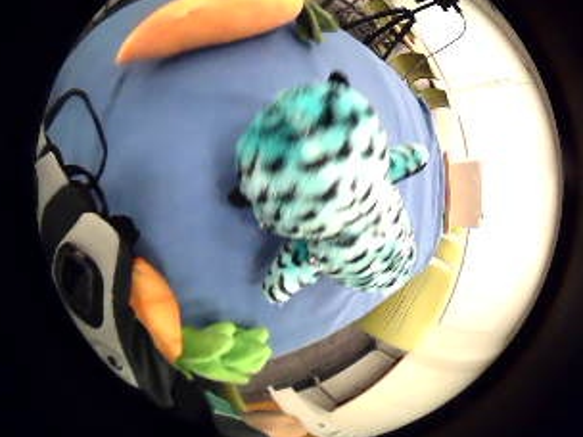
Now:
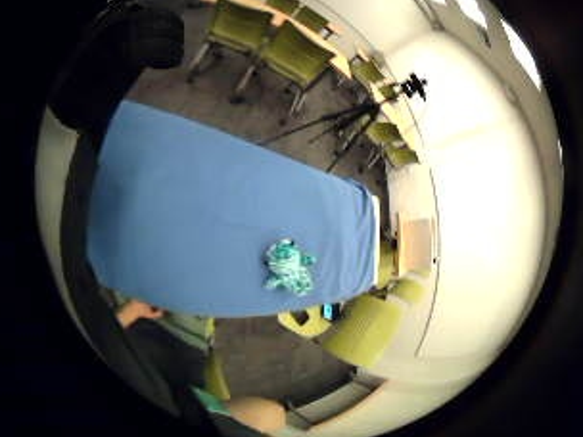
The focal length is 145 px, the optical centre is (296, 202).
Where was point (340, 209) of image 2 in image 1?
[412, 112]
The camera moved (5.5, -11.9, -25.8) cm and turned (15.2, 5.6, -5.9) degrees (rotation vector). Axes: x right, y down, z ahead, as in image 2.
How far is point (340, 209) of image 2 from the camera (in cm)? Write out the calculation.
Match in image 1: (412, 112)
Lens distortion: too large to triangulate
Depth ~ 51.4 cm
